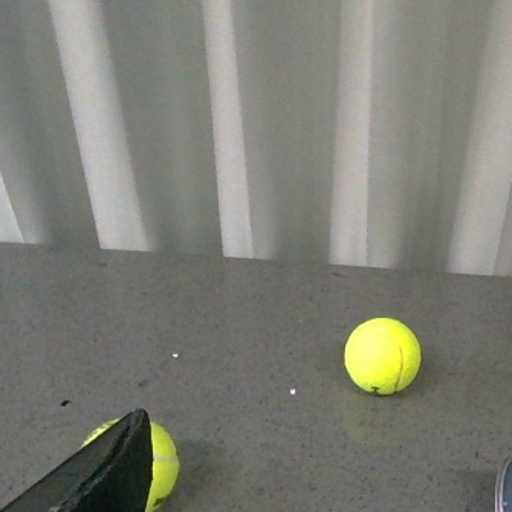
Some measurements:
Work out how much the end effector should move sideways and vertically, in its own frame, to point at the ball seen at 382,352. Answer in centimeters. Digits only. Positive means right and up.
(2.9, -22.6)
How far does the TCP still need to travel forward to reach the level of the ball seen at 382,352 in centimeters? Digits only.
35.9
